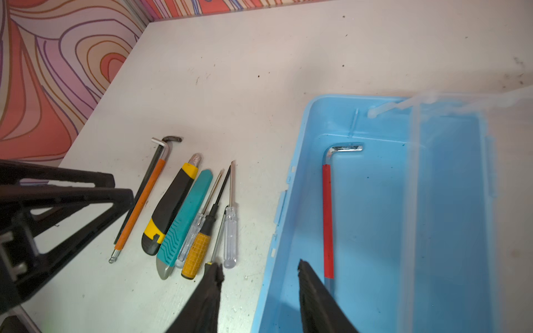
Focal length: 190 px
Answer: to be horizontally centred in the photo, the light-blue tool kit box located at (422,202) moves left.
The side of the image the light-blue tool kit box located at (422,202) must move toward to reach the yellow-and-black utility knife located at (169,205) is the left.
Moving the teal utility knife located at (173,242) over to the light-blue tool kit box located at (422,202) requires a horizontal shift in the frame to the right.
